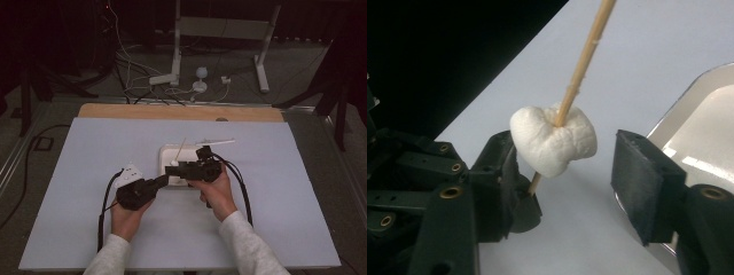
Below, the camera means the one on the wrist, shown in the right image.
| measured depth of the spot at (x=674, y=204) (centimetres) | 7 |
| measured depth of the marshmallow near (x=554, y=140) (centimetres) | 8 |
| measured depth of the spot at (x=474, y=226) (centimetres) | 5 |
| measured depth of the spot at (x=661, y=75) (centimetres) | 26 |
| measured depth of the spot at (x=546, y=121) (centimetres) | 8 |
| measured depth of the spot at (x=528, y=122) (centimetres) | 8 |
